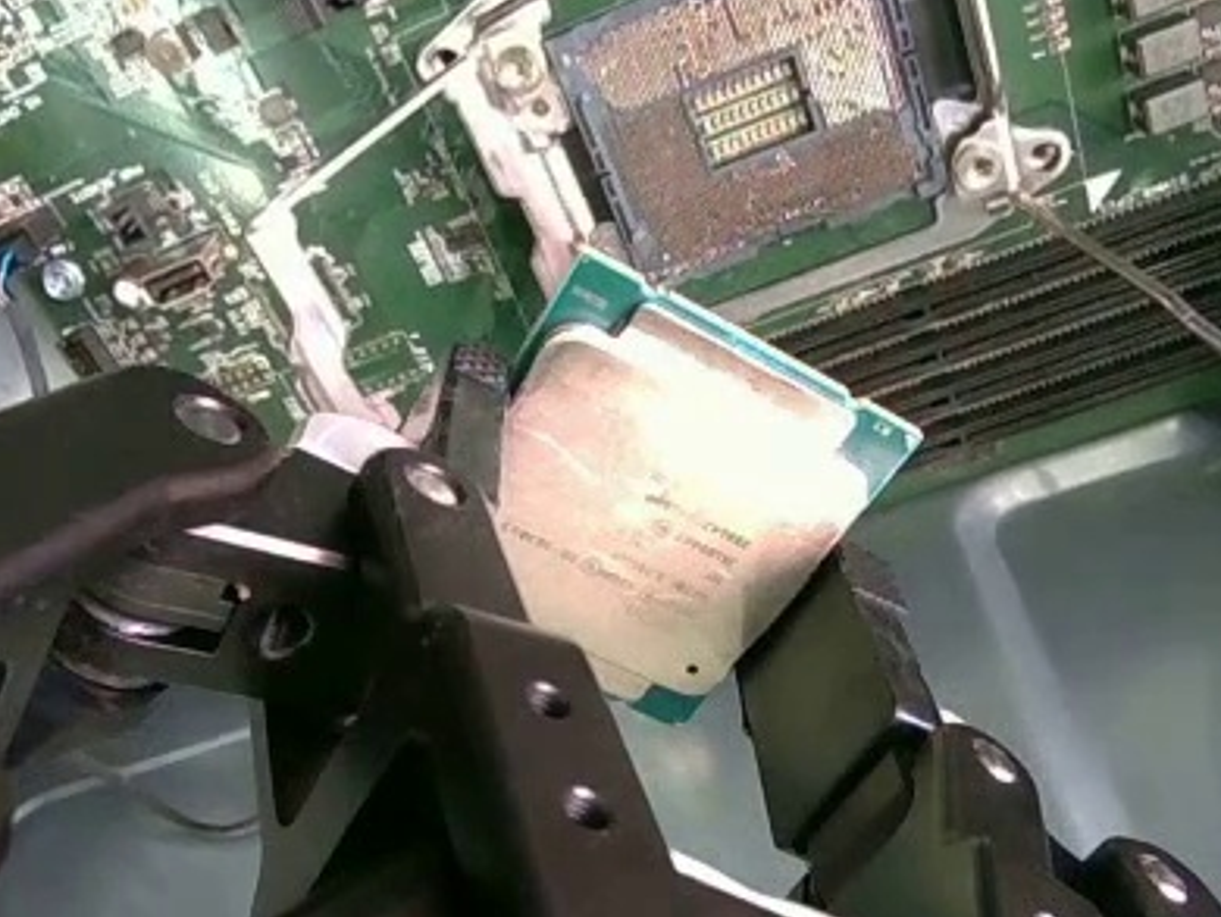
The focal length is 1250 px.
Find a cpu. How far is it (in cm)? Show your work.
Position in the image: (680, 517)
Edge pixels: (505, 414), (802, 582)
Size in the image = √((802 - 505)² + (582 - 414)²) = 341 px
Actual size ≈ 4.0 cm
Distance from the camera = focal length · actual size / size in the image = 1250 · 4.0 / 341 = 14.7 cm
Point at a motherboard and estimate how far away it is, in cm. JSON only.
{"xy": [39, 42], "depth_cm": 21.8}
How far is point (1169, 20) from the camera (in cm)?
20.8
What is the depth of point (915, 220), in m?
0.23
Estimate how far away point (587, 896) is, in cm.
7.5
